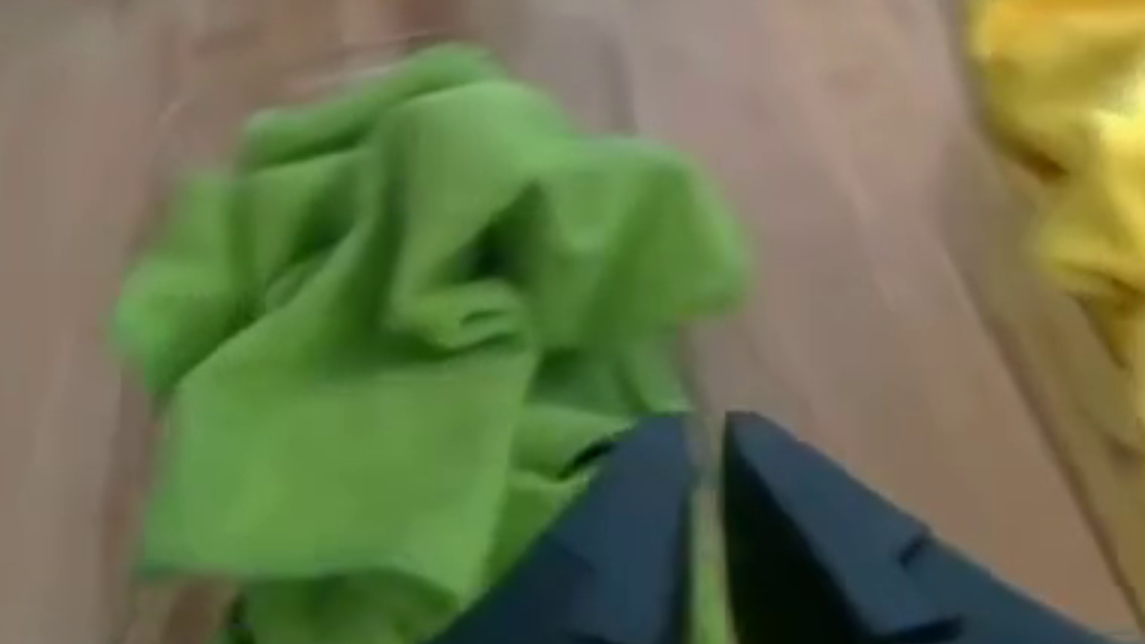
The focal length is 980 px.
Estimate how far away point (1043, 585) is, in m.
0.333
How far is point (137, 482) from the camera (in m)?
0.385
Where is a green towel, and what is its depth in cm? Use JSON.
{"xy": [412, 294], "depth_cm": 28.9}
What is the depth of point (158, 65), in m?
0.536
